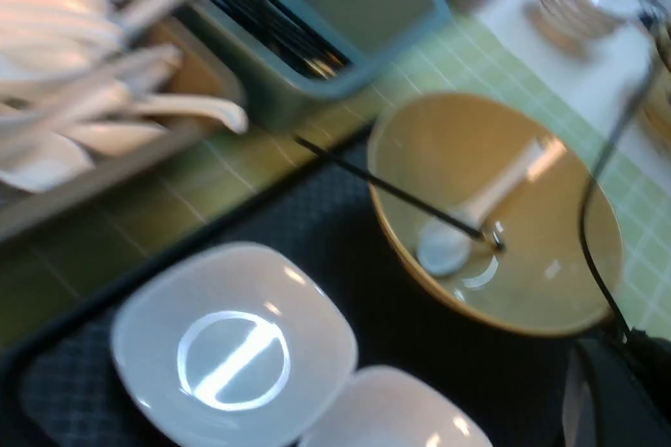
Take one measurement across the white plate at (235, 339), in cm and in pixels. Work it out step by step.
Physical size ≈ 12.6 cm
Opposite edges: (158, 275), (306, 428)
Size in the image = √((306 − 158)² + (428 − 275)²) = 213 px
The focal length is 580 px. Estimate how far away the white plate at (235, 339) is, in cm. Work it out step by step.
Distance from the camera = focal length × physical size / size in the image = 580 × 12.6 / 213 = 34.3 cm
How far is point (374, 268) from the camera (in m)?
0.45
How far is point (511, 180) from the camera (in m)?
0.49
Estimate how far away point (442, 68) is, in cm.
66.1
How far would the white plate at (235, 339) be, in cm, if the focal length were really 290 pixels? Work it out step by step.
Distance from the camera = focal length × physical size / size in the image = 290 × 12.6 / 213 = 17.2 cm
